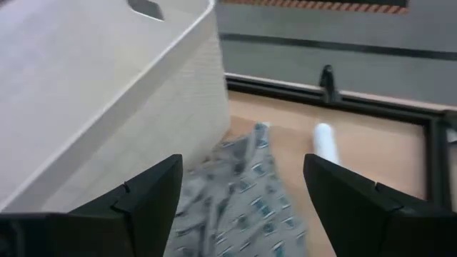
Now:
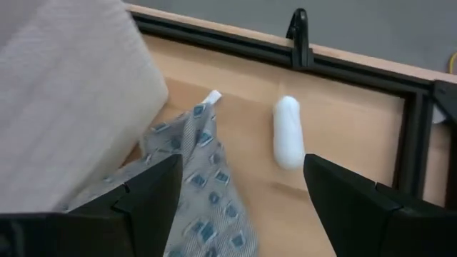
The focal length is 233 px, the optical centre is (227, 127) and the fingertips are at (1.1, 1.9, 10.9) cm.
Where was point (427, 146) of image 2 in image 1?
[447, 162]
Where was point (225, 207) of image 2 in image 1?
[279, 197]
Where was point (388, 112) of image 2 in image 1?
[409, 136]
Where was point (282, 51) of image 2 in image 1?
[316, 93]
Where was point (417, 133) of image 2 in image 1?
[437, 150]
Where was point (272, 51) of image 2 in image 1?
[308, 93]
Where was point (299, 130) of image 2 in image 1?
[333, 148]
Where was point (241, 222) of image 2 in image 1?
[292, 210]
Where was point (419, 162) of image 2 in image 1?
[443, 173]
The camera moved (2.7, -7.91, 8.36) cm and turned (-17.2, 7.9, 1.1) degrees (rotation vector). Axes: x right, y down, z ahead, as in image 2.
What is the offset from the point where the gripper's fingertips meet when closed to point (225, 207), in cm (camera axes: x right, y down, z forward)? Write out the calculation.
Same point in image 1: (279, 197)
Lens distortion: small
Without the rotation = (279, 197) rotated by (17.2, -7.9, -1.1) degrees = (245, 124)
Disparity in y = 124 - 207 = -83 px
Pixels from centre = 124 - 127 = -3 px
Depth = (focal length * move down - pixels from centre * move ahead) / disparity = (233 * (-7.91) - (-3) * 8.36) / (-83) = (-1843.03 - (-25.08)) / (-83) = -1817.95 / (-83) = 21.9 cm
Right of the camera = (x - centre x) * depth / focal length = (225 - 227) * 21.9 / 233 = -0.2 cm
Down from the camera = (y - centre y) * depth / focal length = (207 - 127) * 21.9 / 233 = 7.5 cm
Offset = (right, down, depth) - fingertips = (-0.2, 7.5, 21.9) - (1.1, 1.9, 10.9) = (-1.3, 5.6, 11.0) cm
If I closed now, would that point be between the fingertips? no
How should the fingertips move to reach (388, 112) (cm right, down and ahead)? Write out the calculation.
Same point in image 1: (409, 136)
Lens distortion: small
Without the rotation = (409, 136) rotated by (17.2, -7.9, -1.1) degrees = (367, 64)
Disparity in y = 64 - 112 = -48 px
Pixels from centre = 64 - 127 = -63 px
Depth = (focal length * move down - pixels from centre * move ahead) / disparity = (233 * (-7.91) - (-63) * 8.36) / (-48) = (-1843.03 - (-526.68)) / (-48) = -1316.35 / (-48) = 27.4 cm
Right of the camera ≈ 19.2 cm
Down from the camera ≈ -1.8 cm
Offset = (right, down, depth) - fingertips = (19.2, -1.8, 27.4) - (1.1, 1.9, 10.9) = (18.1, -3.7, 16.5) cm
If I closed now, would that point be between the fingertips? no
